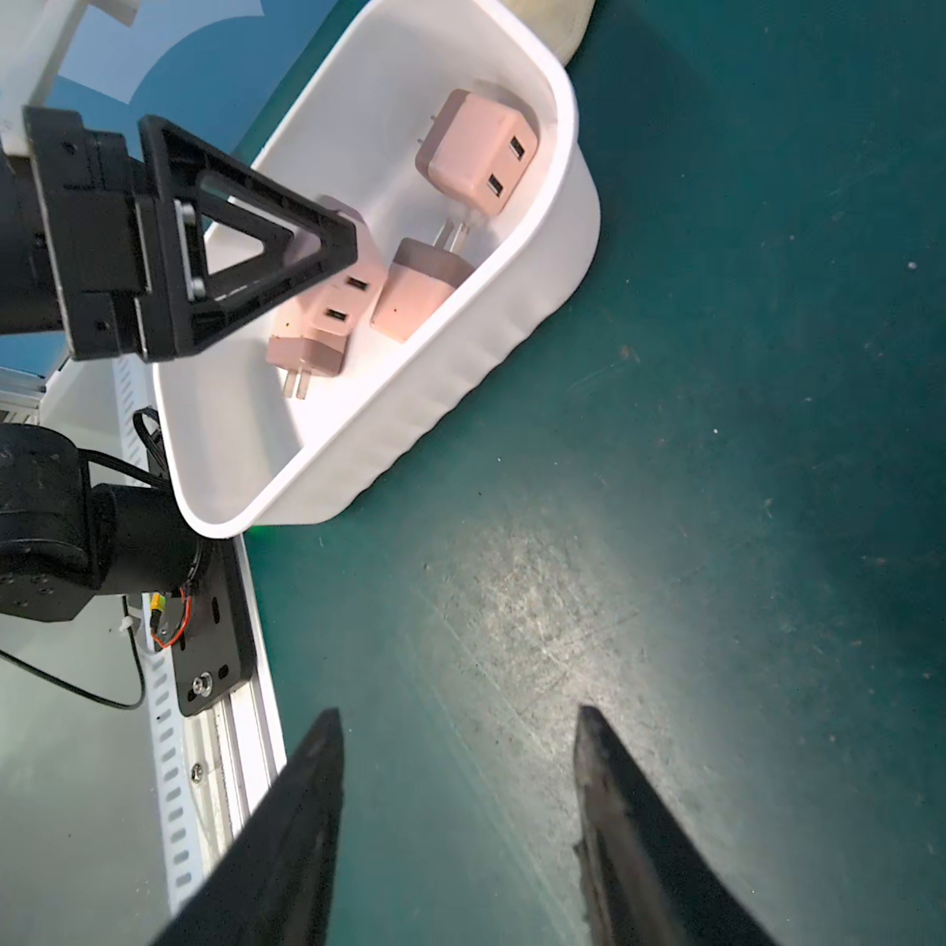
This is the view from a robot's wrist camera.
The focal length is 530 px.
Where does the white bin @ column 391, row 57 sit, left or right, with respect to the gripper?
left
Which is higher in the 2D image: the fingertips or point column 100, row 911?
the fingertips
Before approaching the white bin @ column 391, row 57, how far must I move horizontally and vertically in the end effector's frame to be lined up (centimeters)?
left by 3.2, up by 13.0
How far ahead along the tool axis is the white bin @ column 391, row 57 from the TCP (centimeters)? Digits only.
23.5
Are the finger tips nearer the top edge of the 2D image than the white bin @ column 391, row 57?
no
